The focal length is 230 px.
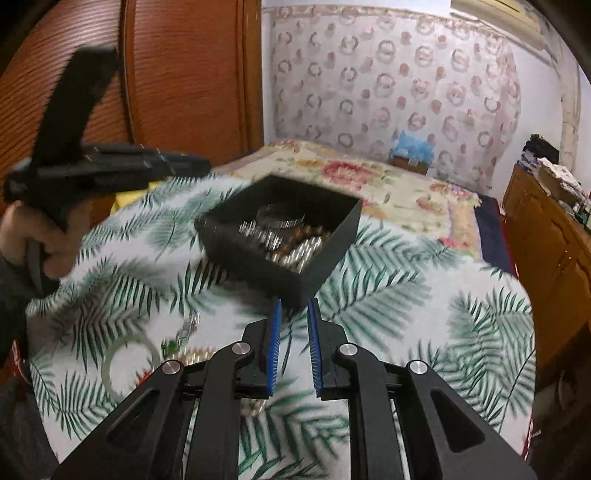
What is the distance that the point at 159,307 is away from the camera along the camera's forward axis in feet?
0.650

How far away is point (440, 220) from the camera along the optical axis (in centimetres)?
80.9

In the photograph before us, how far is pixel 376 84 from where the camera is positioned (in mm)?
1458

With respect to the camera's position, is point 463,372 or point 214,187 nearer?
point 463,372

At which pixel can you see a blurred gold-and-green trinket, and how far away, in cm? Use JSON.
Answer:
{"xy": [185, 347], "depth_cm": 16.8}

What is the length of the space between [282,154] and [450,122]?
1.446 metres

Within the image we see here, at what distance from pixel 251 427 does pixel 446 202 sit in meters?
1.187

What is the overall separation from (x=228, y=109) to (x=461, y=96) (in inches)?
69.84

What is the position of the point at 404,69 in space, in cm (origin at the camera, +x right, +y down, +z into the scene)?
(89.6, -145.9, 125.9)

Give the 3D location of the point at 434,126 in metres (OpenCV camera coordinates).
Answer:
(1.176, -1.027, 1.432)

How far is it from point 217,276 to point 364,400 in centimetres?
20.4

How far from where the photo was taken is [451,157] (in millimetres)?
1478

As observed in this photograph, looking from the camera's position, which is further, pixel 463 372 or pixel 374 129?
pixel 374 129

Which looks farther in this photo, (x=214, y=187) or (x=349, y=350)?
(x=214, y=187)

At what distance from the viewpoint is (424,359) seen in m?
0.152

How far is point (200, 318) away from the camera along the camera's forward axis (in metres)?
0.191

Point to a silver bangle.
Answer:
[281,219]

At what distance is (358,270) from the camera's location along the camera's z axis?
232mm

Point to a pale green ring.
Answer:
[129, 363]

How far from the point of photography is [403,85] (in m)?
1.356

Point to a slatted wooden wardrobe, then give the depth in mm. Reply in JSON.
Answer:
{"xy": [185, 74], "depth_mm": 733}
